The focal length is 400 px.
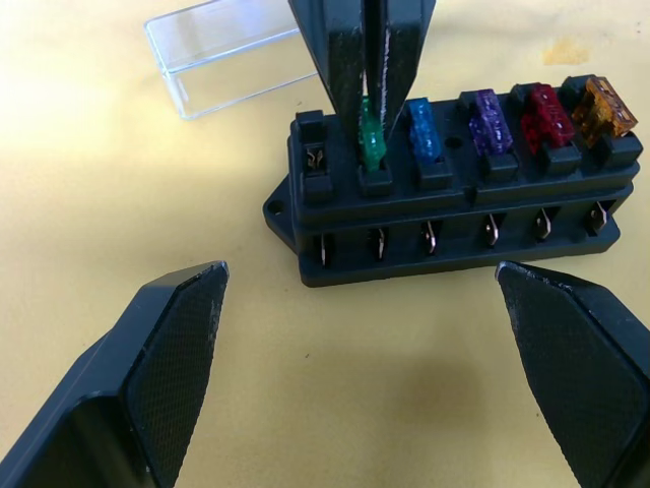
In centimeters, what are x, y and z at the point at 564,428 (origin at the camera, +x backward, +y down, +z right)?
(-7.5, 3.6, 4.6)

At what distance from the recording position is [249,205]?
149 millimetres

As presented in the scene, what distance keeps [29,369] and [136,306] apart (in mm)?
84

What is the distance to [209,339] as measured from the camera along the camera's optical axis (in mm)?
91

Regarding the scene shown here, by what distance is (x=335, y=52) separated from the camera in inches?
3.21

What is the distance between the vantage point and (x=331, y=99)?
91mm

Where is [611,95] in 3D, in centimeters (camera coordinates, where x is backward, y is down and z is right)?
(-11.3, -4.1, 8.3)

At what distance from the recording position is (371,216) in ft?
0.37

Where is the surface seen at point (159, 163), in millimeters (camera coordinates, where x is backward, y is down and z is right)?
(-163, -31, -67)

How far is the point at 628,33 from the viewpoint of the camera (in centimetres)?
18.5

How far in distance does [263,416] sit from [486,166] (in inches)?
3.69

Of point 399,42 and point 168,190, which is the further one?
point 168,190

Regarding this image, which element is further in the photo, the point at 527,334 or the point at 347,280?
the point at 347,280

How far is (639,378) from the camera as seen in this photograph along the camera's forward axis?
5.8cm

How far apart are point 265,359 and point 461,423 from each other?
58 millimetres

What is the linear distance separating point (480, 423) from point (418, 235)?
5.4cm

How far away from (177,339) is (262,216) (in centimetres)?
8.0

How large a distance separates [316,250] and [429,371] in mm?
47

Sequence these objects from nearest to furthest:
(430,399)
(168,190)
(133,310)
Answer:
(133,310) < (430,399) < (168,190)

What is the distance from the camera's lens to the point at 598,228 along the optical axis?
0.402 feet

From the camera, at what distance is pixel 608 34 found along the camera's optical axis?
0.18 meters

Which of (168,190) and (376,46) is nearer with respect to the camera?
(376,46)

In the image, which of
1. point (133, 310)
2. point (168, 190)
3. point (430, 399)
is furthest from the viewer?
point (168, 190)
